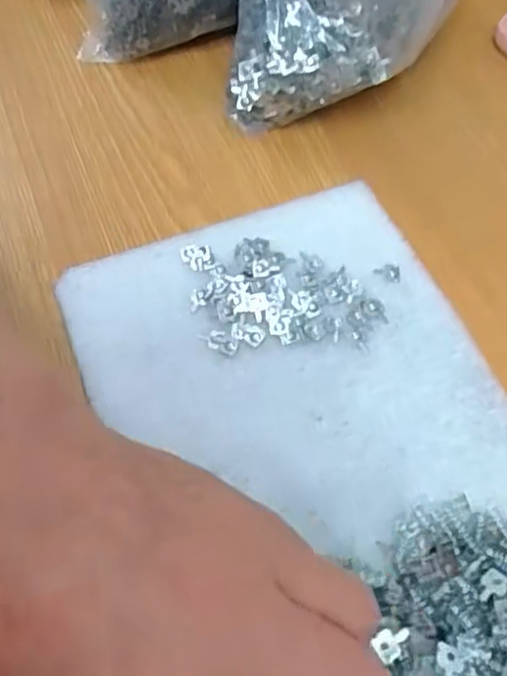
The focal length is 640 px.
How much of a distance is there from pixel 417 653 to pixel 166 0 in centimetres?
36.6

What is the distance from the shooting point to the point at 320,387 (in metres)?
0.322

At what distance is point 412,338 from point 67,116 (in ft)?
0.837

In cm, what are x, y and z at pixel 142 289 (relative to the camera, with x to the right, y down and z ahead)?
(-5.8, -2.6, 33.1)

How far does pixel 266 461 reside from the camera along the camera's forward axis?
1.009ft

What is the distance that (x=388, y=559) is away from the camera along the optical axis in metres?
0.292

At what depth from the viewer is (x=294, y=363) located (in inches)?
12.82

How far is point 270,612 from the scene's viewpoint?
18.7 centimetres

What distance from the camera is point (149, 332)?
32.2 cm

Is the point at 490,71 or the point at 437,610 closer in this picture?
the point at 437,610

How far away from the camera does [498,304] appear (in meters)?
0.369

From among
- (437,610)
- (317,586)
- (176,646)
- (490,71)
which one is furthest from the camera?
(490,71)

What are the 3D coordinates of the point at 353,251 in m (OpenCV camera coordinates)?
(0.054, -0.049, 0.352)

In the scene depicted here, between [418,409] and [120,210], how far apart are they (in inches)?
7.71

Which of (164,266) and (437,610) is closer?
(437,610)

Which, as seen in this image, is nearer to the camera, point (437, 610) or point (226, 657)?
point (226, 657)

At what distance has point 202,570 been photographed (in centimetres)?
18.6

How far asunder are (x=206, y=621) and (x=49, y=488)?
5.4cm

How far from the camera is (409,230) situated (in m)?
0.380

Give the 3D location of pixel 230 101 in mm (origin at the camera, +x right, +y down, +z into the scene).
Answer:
(-15, -150, 385)

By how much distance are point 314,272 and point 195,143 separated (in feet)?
0.387

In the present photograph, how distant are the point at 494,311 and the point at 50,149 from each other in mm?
281

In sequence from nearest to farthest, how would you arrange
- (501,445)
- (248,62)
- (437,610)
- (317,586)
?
(317,586)
(437,610)
(501,445)
(248,62)
